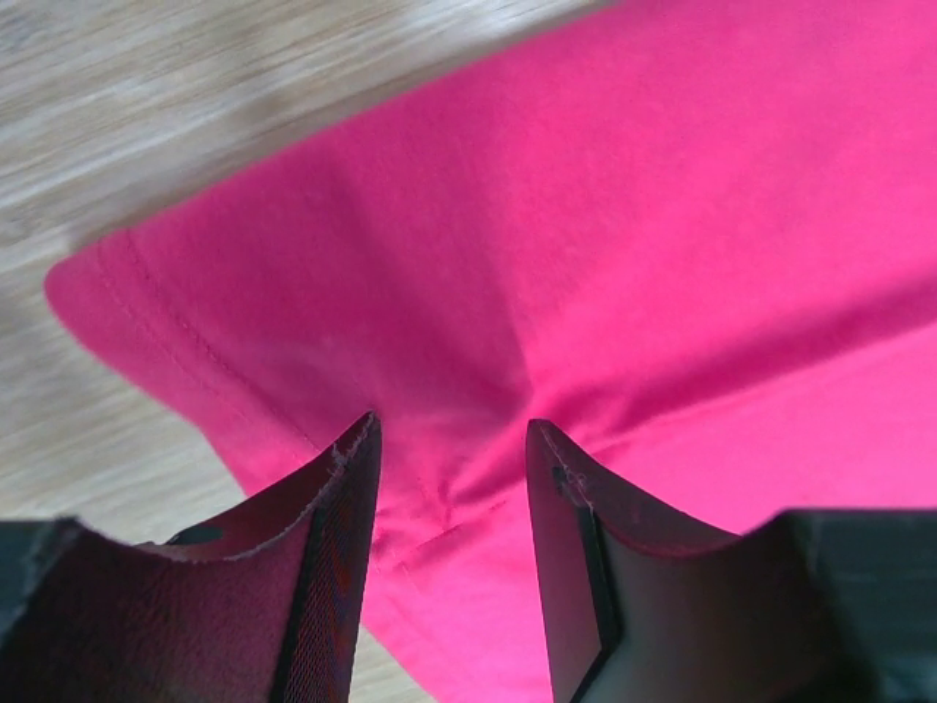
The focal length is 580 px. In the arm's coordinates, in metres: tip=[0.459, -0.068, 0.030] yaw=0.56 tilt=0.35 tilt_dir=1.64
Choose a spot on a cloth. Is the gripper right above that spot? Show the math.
Cloth: pixel (646, 230)
Where the gripper would land: (453, 412)
Error right in the image ≈ 0.046 m
Error up in the image ≈ 0.048 m
Image right, in the arm's axes = (cos(yaw), sin(yaw)) = (cos(0.56), sin(0.56)) = (0.847, 0.531)
Image up, in the arm's axes = (-sin(yaw), cos(yaw)) = (-0.531, 0.847)
Move = error right · image right + error up · image up = 0.046 · (0.847, 0.531) + 0.048 · (-0.531, 0.847) = (0.013, 0.065) m
Goal = tip + move = (0.459, -0.068) + (0.013, 0.065) = (0.472, -0.003) m
Distance to move = √(0.013² + 0.065²) = 0.066 m
Lined up (within 0.02 m)? 0.066 ≥ 0.02, so no
